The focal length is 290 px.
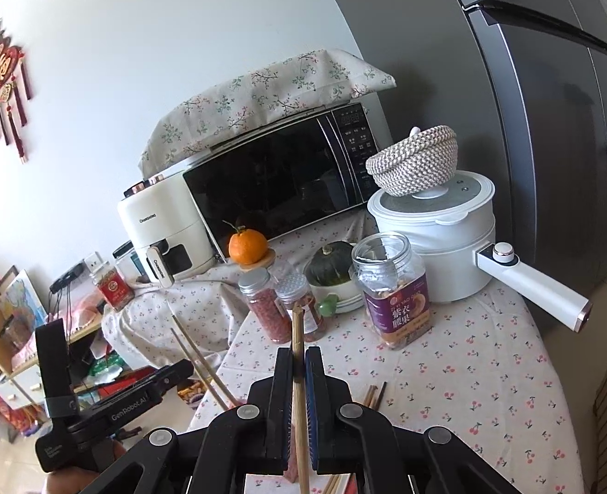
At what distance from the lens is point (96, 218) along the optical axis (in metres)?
0.895

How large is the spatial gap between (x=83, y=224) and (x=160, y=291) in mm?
543

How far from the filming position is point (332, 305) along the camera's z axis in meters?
0.474

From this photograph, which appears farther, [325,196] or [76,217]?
[76,217]

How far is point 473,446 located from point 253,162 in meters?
0.647

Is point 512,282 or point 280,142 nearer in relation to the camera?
point 512,282

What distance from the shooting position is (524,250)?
1.524 feet

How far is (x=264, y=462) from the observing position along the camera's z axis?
5.8 centimetres

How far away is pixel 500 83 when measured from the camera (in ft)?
1.152

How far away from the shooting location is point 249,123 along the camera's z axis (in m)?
0.565

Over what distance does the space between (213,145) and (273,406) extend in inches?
24.06

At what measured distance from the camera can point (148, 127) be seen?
82.3 centimetres

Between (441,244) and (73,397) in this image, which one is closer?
(73,397)

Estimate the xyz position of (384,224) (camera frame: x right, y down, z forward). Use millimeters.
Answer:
(129, -38, 444)

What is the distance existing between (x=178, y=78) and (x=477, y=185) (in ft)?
3.023

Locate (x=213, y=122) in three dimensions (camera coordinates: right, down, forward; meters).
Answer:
(-0.188, -0.271, 0.548)

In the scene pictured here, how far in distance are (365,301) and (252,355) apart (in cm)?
25.3

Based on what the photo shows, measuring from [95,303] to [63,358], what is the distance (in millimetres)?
910

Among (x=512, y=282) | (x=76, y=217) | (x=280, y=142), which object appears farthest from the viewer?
(x=76, y=217)

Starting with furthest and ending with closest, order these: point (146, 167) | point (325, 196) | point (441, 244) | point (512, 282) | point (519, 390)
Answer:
point (325, 196), point (146, 167), point (441, 244), point (512, 282), point (519, 390)

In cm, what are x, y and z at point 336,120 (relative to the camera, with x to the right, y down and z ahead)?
(7.5, -28.9, 59.7)

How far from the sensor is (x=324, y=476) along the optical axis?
0.265 meters

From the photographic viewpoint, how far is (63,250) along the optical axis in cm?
89.2
